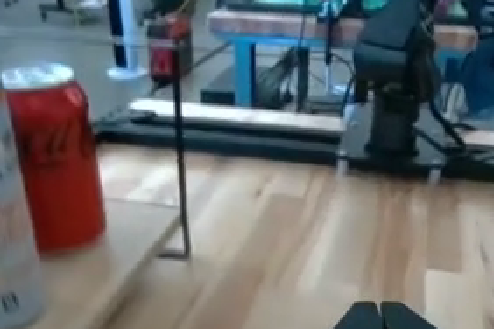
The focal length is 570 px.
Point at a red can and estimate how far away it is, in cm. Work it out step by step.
Position in the image: (48, 100)
Endpoints: (39, 64), (78, 247)
Apparent span = sqrt((78 - 39)^2 + (247 - 64)^2) = 187 px
Actual span: about 12.6 cm
Depth = focal length * actual span / apparent span = 570 * 12.6 / 187 = 38.4 cm
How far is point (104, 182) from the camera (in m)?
0.618
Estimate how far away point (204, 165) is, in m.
0.674
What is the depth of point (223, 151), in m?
0.705
